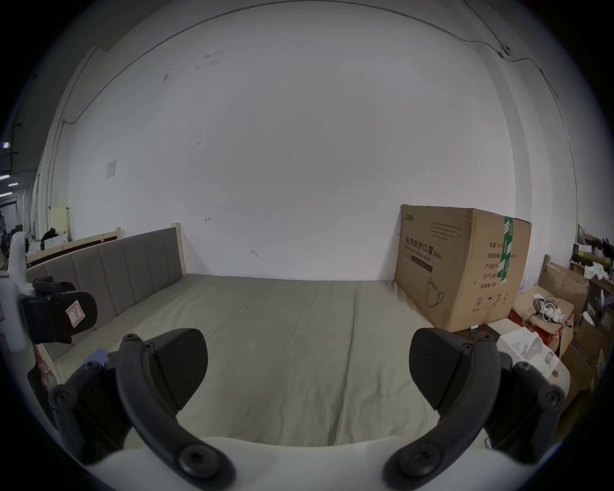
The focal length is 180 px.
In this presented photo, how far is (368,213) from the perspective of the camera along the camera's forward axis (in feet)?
3.44

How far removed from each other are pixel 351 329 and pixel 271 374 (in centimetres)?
34.8

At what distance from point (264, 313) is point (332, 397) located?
1.577ft

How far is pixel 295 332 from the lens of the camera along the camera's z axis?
24.59 inches

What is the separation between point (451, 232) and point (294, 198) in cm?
83.6

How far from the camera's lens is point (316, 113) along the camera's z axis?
93.1 centimetres

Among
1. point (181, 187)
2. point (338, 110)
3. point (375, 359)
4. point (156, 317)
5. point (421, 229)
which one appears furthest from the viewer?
point (181, 187)

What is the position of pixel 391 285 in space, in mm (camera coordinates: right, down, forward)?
(522, 246, 1026)

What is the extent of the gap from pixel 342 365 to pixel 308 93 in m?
1.41

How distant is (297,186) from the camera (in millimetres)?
1035

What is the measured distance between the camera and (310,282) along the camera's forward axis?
1094 millimetres

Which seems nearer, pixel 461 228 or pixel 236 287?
pixel 461 228

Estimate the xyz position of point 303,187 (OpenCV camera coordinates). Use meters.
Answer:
(-0.019, -0.346, 1.034)

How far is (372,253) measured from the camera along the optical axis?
1.10 meters

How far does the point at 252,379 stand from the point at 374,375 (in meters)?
0.34

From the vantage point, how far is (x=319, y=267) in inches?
44.33

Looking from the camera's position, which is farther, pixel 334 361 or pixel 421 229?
pixel 421 229

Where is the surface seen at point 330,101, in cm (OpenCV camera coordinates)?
(14.9, -91.4, 90.5)

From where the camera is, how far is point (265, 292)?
0.94 m

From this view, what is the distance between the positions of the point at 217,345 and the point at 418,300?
91.6 centimetres

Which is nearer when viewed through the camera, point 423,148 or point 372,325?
point 372,325

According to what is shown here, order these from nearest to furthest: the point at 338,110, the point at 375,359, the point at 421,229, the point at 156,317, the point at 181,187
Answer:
1. the point at 375,359
2. the point at 156,317
3. the point at 421,229
4. the point at 338,110
5. the point at 181,187

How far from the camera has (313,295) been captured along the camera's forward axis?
0.93 metres
